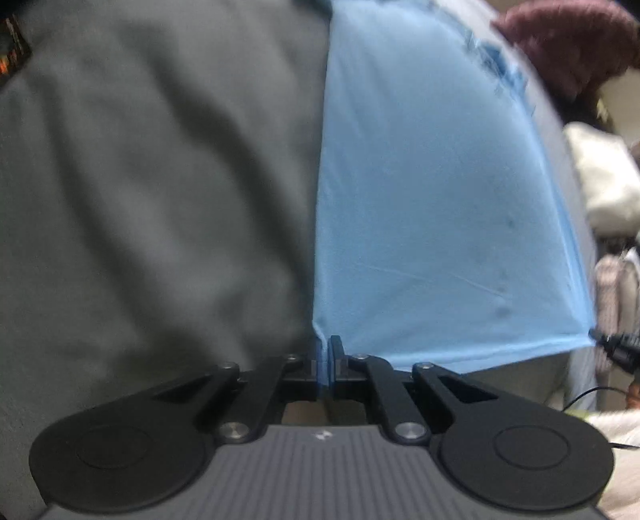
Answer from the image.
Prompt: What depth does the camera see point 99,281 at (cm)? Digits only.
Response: 14.3

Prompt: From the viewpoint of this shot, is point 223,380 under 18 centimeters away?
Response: yes

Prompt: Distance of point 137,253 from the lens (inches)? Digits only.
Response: 6.1

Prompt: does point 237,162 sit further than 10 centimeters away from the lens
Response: yes

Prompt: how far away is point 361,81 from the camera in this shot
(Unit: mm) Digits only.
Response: 221

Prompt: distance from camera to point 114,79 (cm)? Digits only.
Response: 14.2

